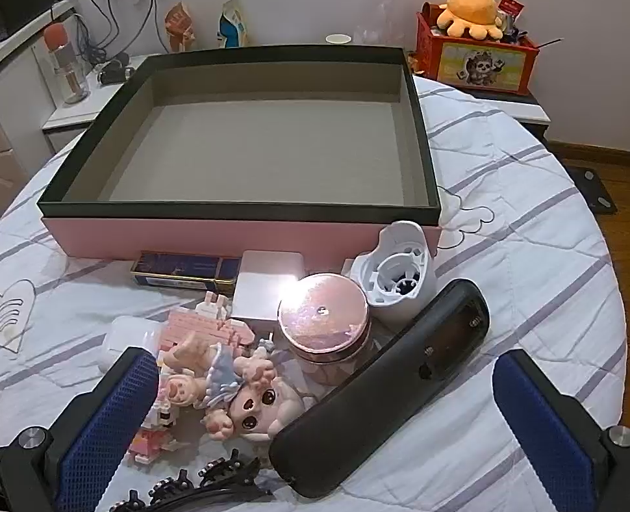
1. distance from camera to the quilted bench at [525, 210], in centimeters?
Around 29.1 centimeters.
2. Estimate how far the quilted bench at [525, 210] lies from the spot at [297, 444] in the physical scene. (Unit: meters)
I'd say 0.247 meters.
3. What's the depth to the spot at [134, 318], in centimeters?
The spot at [134, 318] sits about 23.3 centimeters away.
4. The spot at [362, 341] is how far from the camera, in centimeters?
Maybe 19.1 centimeters.
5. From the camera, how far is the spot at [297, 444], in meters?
I'd say 0.172 meters.
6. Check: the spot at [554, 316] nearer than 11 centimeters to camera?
no
